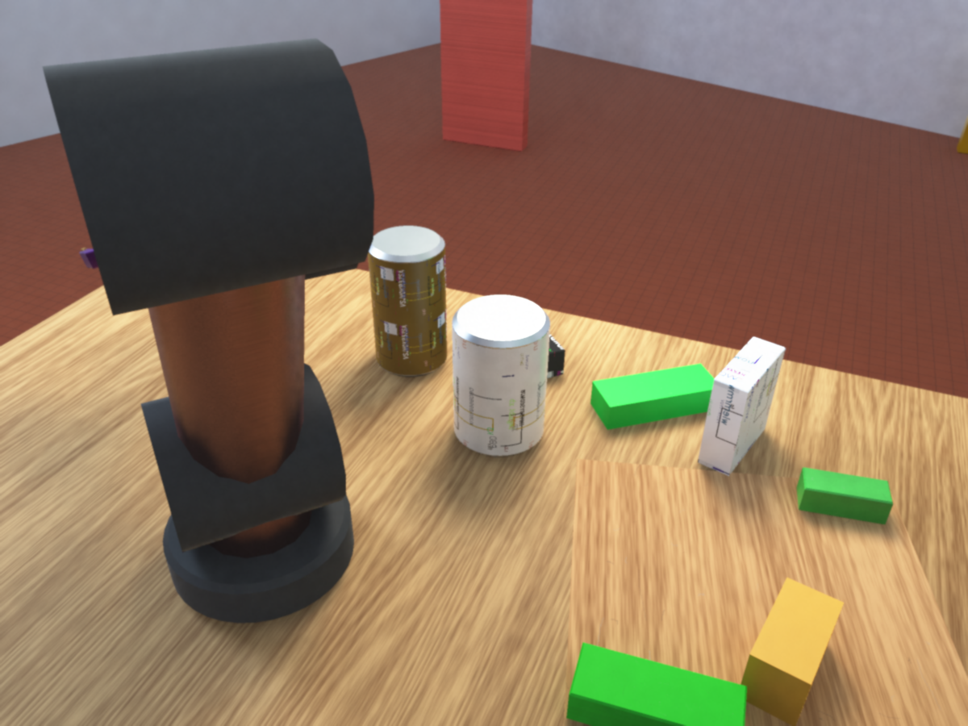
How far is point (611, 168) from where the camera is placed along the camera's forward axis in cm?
288.2

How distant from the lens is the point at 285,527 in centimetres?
51.6

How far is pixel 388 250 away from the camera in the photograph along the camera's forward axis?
680 mm

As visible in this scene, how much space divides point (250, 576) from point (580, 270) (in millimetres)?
1830

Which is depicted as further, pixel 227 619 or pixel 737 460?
pixel 737 460

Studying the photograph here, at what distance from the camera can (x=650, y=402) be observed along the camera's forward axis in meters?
0.677

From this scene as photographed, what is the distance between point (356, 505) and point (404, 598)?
0.315 feet

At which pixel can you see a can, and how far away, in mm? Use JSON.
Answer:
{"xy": [409, 300], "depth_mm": 692}

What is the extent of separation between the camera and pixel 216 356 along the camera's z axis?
0.369 meters

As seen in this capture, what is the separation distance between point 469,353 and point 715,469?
21.4 cm

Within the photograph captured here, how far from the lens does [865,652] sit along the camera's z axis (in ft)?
1.644

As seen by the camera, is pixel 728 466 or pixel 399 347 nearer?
pixel 728 466

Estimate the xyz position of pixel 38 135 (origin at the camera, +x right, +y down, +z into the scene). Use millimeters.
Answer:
(-1690, -861, 3106)

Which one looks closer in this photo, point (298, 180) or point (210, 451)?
point (298, 180)

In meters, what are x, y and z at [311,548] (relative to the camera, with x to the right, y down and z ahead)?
(-0.110, 0.119, 0.522)

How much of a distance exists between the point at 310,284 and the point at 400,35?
3.683 metres

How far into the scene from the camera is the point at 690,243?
2392 millimetres

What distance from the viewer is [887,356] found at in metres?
1.900
